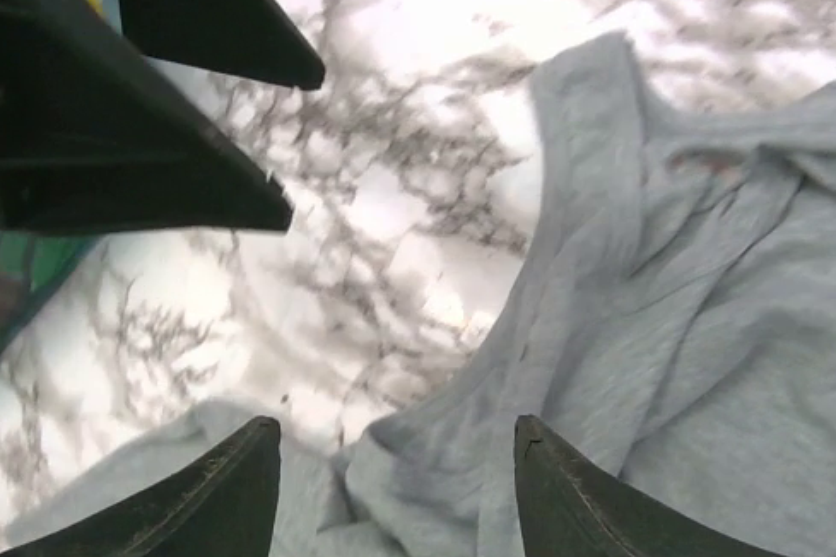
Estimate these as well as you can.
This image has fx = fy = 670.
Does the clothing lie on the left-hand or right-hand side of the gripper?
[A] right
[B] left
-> A
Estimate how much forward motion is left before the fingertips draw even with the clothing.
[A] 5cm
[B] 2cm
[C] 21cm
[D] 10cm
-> D
